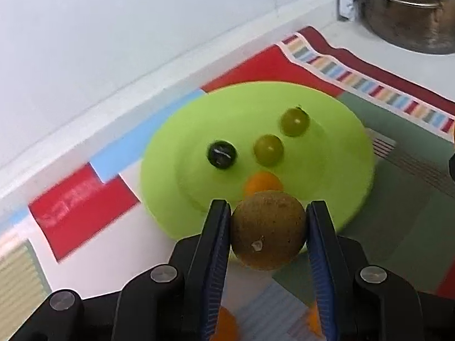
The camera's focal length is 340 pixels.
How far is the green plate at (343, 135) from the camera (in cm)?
32.0
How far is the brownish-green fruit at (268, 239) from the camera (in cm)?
10.9
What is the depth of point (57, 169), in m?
0.301
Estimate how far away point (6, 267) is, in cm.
24.2
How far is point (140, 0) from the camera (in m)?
0.313
